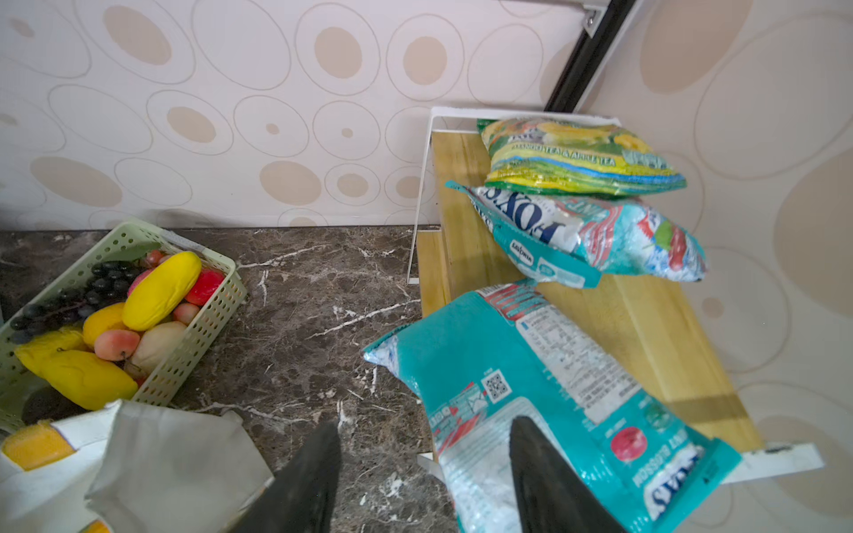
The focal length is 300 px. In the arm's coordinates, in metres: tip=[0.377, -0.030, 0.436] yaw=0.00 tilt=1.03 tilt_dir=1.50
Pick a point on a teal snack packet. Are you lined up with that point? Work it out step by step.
Teal snack packet: at (531, 369)
Going straight down, the gripper lands at: (391, 456)
Error right in the picture ≈ 0.061 m
Error up in the picture ≈ 0.031 m
Picture right, in the arm's axes = (cos(yaw), sin(yaw)) = (cos(0.00), sin(0.00)) = (1.000, 0.000)
Picture up, in the arm's axes = (-sin(yaw), cos(yaw)) = (0.000, 1.000)
Move = error right × picture right + error up × picture up = 0.061 × (1.000, 0.000) + 0.031 × (0.000, 1.000) = (0.061, 0.031) m
Goal = tip + move = (0.377, -0.030) + (0.061, 0.031) = (0.438, 0.001) m
Length of the move = √(0.061² + 0.031²) = 0.068 m
Lined up (within 0.02 m)? 0.068 ≥ 0.02, so no
